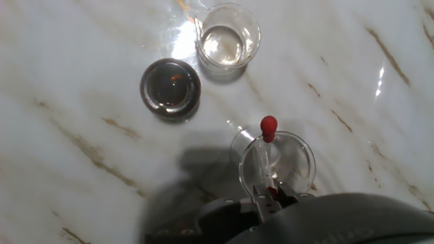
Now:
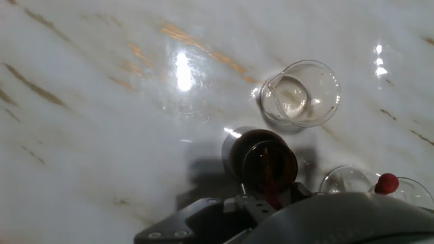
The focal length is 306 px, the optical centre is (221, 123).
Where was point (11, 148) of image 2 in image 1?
out of view
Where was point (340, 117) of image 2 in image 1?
[269, 81]
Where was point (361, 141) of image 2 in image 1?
[282, 108]
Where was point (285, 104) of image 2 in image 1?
[222, 56]
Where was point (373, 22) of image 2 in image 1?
out of view
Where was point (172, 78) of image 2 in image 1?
out of view
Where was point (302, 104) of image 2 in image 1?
[237, 56]
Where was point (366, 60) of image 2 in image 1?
[307, 34]
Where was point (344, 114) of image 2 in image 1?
[273, 78]
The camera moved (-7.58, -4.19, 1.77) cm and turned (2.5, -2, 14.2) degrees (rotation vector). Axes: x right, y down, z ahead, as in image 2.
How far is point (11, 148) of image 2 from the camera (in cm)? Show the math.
Same point in image 1: out of view, so can't triangulate
Estimated depth ~ 31.1 cm
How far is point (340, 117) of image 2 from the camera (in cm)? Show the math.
Same point in image 1: (269, 81)
Lens distortion: small
Without the rotation = (269, 81) rotated by (-2.5, 2, -14.2) degrees = (269, 82)
Parallax in x = 269 - 340 = -71 px
Pixels from centre = 269 - 221 = 48 px
Depth = (focal length * move right - pixels from centre * move ahead) / parallax = (306 * (-7.58) - 48 * 1.77) / (-71) = (-2319.48 - 84.96) / (-71) = -2404.44 / (-71) = 33.9 cm
